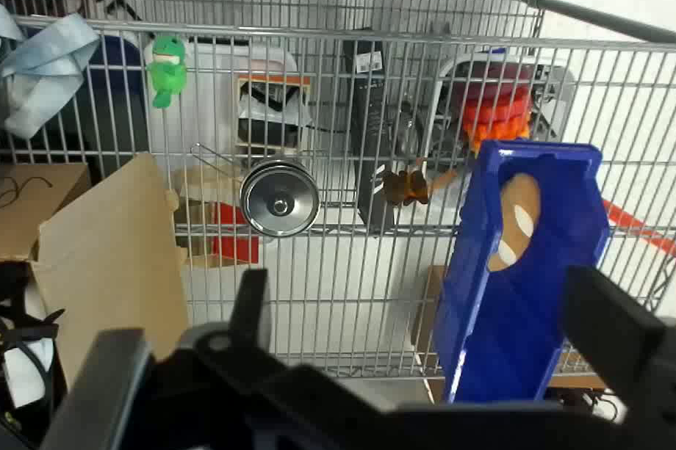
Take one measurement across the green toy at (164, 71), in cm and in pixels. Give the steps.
Real size ≈ 4.1 cm
Endpoints: (148, 71), (187, 71)
Size in pixels = 187 − 148 = 39 px
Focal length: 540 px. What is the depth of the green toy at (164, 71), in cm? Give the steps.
Distance = focal length × real size ÷ size in pixels = 540 × 4.1 ÷ 39 = 56.8 cm
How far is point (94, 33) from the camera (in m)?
0.561
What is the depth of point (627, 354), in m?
0.130
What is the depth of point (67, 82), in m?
0.591
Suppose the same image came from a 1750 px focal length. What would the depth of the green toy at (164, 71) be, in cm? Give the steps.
Distance = focal length × real size ÷ size in pixels = 1750 × 4.1 ÷ 39 = 184.0 cm
